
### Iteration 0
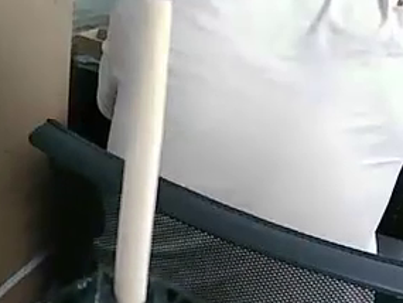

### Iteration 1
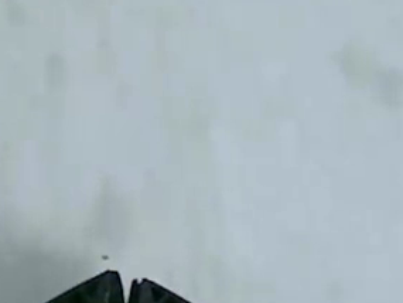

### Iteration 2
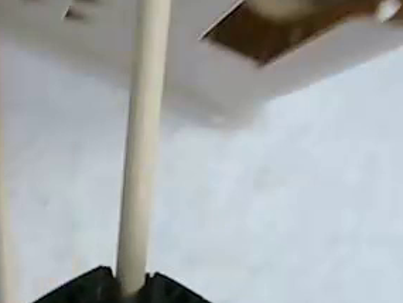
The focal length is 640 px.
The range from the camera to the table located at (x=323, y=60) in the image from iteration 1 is 182 millimeters.
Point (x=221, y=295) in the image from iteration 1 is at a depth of 164 millimeters.
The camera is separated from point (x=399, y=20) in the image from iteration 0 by 699 millimeters.
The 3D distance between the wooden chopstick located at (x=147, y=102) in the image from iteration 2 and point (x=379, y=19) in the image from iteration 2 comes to 69 millimeters.
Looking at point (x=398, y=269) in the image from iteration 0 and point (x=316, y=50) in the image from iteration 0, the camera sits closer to point (x=398, y=269) in the image from iteration 0.
